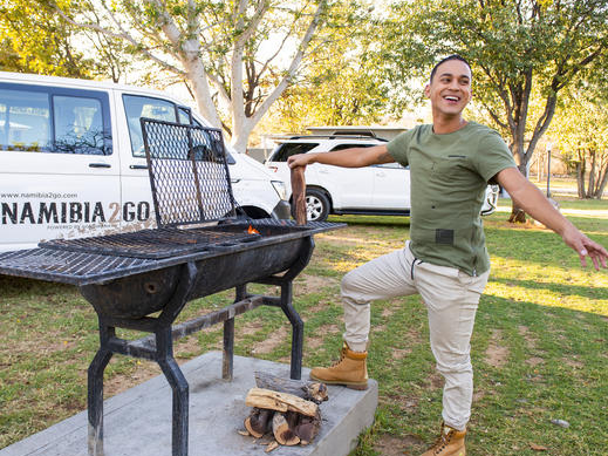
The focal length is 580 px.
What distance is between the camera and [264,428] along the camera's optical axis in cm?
281

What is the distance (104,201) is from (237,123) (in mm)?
10045

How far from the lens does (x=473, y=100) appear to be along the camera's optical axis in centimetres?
1882

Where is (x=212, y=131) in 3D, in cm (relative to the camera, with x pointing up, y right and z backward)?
(62, -59, -368)

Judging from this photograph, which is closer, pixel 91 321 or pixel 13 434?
pixel 13 434

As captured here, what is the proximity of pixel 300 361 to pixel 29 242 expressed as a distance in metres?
3.50

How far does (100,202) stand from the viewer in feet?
19.8

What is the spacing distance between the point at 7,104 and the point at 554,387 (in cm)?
544

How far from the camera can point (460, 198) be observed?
116 inches

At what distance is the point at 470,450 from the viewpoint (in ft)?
10.7

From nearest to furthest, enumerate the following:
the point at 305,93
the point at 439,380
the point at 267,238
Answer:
the point at 267,238 → the point at 439,380 → the point at 305,93

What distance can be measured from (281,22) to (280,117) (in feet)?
31.0

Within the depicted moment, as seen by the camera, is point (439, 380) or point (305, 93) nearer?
point (439, 380)

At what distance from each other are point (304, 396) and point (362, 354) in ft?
1.81

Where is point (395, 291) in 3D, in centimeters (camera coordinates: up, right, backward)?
(-35, 49, -324)

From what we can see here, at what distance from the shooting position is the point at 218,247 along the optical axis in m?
2.48

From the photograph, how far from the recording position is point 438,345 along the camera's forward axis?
2.99m

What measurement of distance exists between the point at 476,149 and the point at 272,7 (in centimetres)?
1301

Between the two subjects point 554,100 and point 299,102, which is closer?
point 554,100

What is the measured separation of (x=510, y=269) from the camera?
9284mm

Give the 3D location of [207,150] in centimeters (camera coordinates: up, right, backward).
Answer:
(50, -62, -368)

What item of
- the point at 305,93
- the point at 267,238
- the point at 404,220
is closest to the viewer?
the point at 267,238

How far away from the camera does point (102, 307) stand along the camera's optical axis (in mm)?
2426
